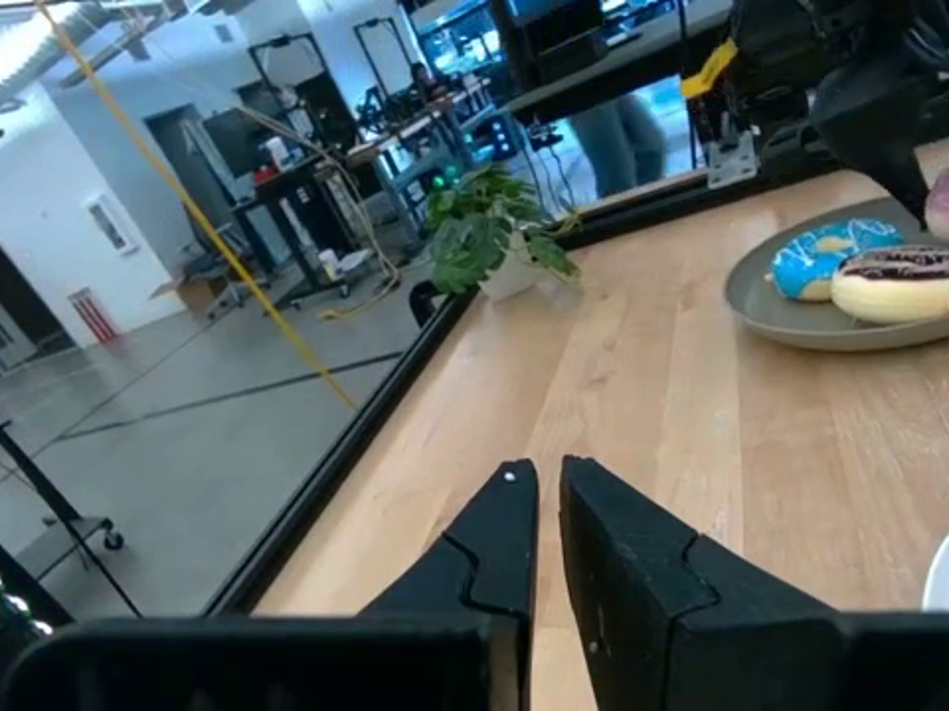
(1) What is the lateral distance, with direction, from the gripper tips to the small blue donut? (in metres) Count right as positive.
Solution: 0.206
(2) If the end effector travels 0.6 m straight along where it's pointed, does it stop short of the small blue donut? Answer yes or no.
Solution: no
